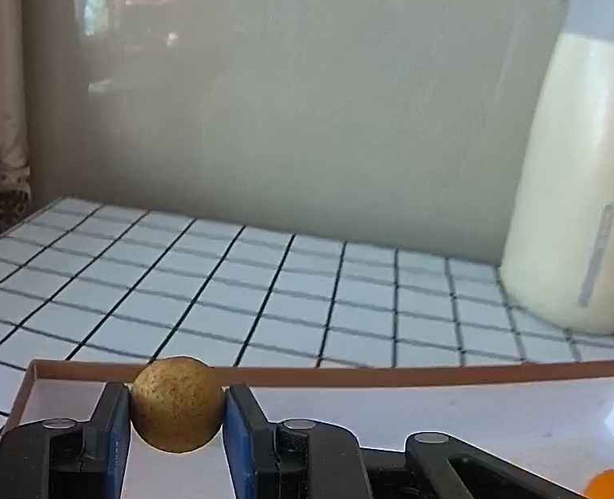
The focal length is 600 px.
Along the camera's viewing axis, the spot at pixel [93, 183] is 610 mm out.
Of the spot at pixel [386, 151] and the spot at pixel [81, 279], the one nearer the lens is the spot at pixel [81, 279].
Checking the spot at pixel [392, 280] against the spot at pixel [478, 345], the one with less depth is the spot at pixel [478, 345].
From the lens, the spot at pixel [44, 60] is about 567 mm away.
